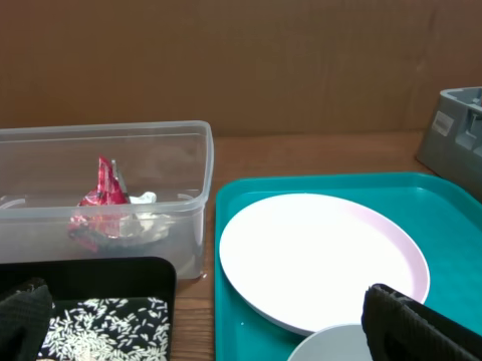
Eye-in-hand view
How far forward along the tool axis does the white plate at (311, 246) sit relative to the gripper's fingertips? Around 205 mm forward.
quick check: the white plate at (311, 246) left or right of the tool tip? Right, I think.
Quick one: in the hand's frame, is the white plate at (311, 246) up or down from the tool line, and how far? It's 138 mm down.
